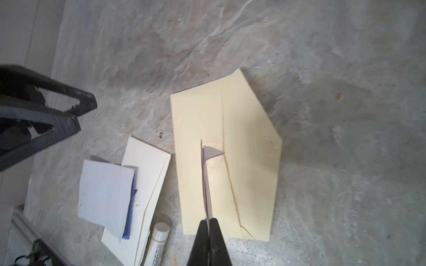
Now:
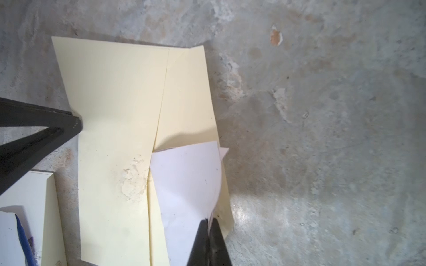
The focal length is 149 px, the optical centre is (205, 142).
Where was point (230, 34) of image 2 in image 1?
[307, 90]
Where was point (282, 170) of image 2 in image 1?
[333, 178]
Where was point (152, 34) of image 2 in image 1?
[256, 83]
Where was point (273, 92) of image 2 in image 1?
[332, 127]
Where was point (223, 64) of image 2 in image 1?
[299, 106]
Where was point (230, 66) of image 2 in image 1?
[304, 108]
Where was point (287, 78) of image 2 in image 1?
[343, 120]
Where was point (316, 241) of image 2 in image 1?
[355, 237]
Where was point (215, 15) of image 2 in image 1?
[299, 79]
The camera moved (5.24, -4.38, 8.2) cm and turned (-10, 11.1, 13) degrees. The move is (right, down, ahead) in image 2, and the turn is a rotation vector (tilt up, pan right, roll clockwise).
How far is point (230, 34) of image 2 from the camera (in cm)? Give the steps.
Same point in image 1: (307, 90)
Lens distortion: small, but non-square pixels can throw off triangulation
Depth ≈ 10.9 cm
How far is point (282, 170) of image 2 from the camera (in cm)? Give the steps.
Same point in image 1: (333, 178)
Lens distortion: small
Without the rotation = (333, 178) rotated by (10, -11.1, -13) degrees = (290, 126)
Shift in y = 126 - 170 = -44 px
Pixels from centre = 126 - 142 = -16 px
Depth = (focal length × move down - pixels from centre × move ahead) / shift = (149 × (-4.38) - (-16) × 8.2) / (-44) = (-652.62 - (-131.2)) / (-44) = -521.42 / (-44) = 11.9 cm
